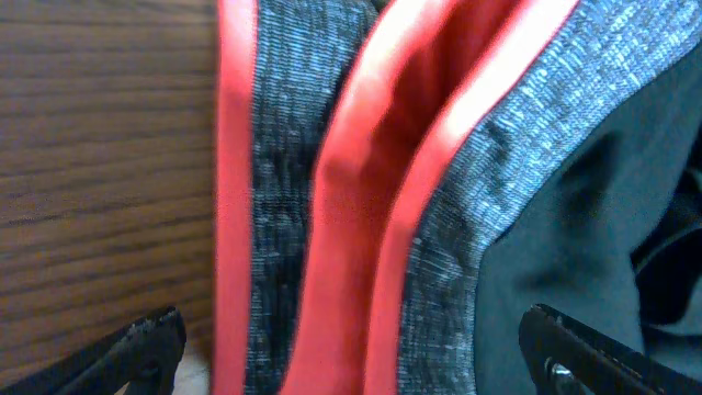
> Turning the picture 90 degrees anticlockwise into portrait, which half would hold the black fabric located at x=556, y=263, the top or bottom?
Top.
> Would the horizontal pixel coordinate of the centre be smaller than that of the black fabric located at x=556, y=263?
Yes.
